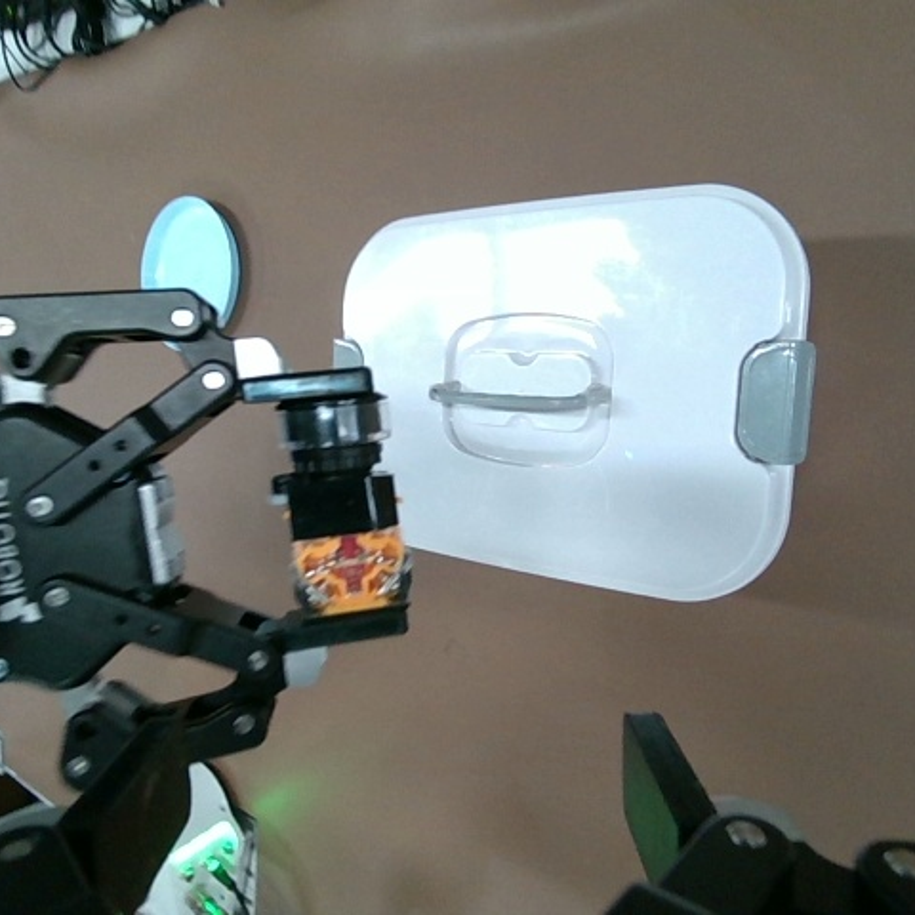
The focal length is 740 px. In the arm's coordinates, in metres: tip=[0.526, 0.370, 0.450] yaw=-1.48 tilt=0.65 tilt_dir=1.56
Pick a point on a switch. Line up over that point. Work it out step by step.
Switch: at (349, 542)
Where the gripper would land: (758, 542)
Gap right in the picture ≈ -0.052 m
Gap up in the picture ≈ 0.032 m
Picture right, in the arm's axes = (cos(yaw), sin(yaw)) = (cos(-1.48), sin(-1.48)) = (0.091, -0.996)
Picture up, in the arm's axes = (-sin(yaw), cos(yaw)) = (0.996, 0.091)
Move = gap right × picture right + gap up × picture up = -0.052 × (0.091, -0.996) + 0.032 × (0.996, 0.091) = (0.027, 0.055) m
Target = tip + move = (0.526, 0.370) + (0.027, 0.055) = (0.553, 0.425) m
Length of the move = √(0.027² + 0.055²) = 0.061 m
Lined up before the move (within 0.02 m)? 0.061 ≥ 0.02, so no
